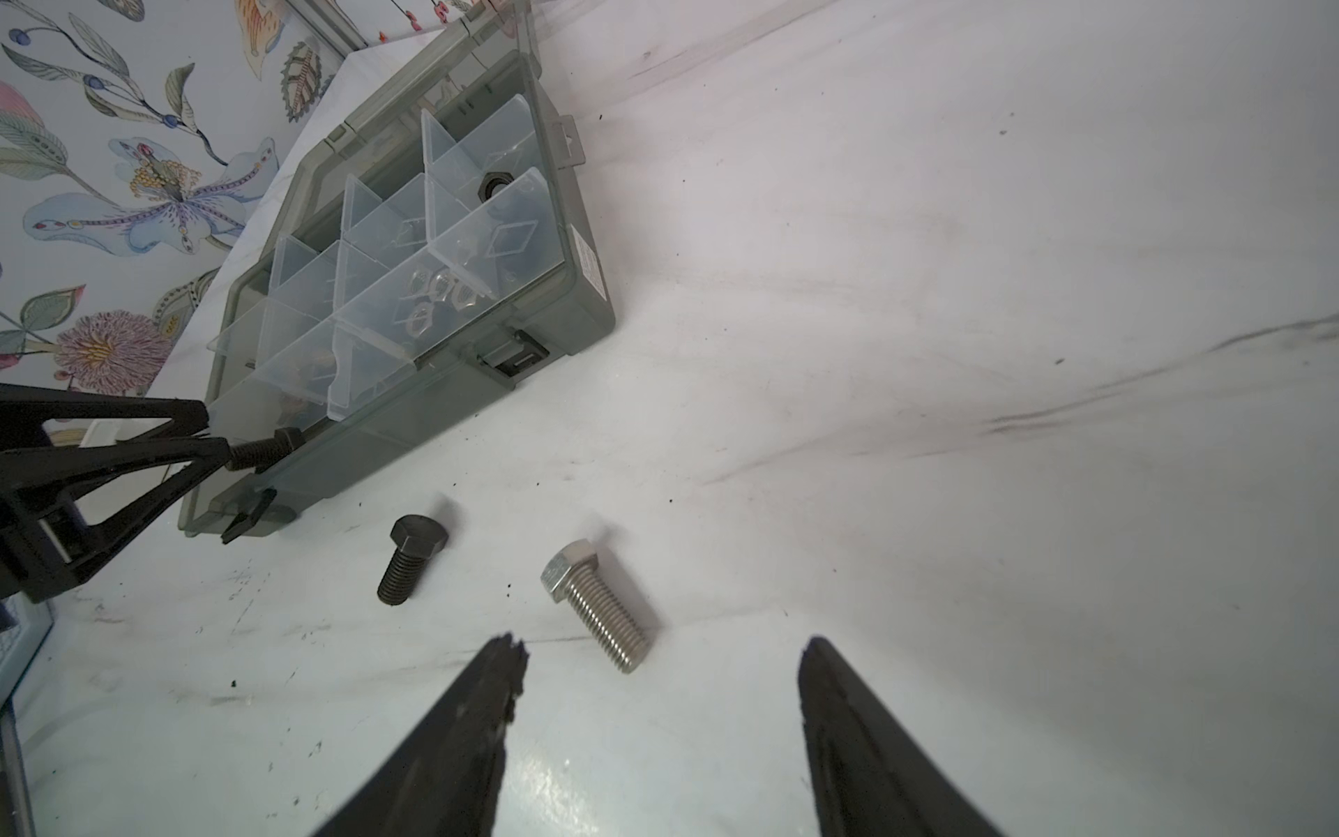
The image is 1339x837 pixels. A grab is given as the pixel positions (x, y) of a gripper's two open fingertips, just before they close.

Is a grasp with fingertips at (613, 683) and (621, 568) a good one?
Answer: No

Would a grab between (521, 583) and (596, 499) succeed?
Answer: No

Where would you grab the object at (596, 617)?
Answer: [[572, 640], [641, 575]]

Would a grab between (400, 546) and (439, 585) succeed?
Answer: Yes

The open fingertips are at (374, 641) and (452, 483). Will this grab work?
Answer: Yes

